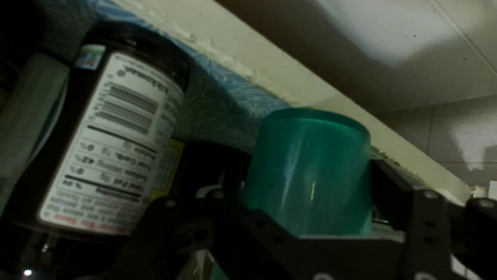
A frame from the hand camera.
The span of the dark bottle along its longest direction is 77 millimetres.
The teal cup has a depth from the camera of 139 millimetres.
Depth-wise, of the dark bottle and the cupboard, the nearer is the dark bottle.
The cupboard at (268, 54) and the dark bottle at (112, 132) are 76 millimetres apart.
